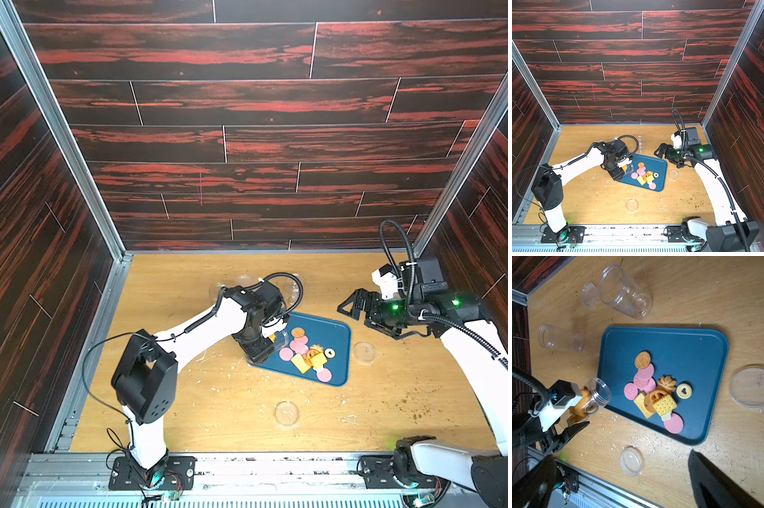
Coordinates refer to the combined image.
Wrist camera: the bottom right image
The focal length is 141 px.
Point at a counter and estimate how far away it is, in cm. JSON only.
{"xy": [699, 288], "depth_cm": 27.9}
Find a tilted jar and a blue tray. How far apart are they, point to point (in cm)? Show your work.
Tilted jar: at (598, 395), depth ≈ 30.2 cm
Blue tray: at (689, 347), depth ≈ 29.2 cm
Gap across the image ≈ 21.0 cm
Depth gap = 30.2 - 29.2 = 1.0 cm
Distance = √(gap across the image² + depth gap²) = √(21.0² + 1.0²) = 21.0 cm
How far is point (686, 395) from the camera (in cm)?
29.2
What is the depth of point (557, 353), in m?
0.571
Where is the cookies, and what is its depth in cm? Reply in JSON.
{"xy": [654, 391], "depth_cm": 31.5}
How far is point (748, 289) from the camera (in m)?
0.239
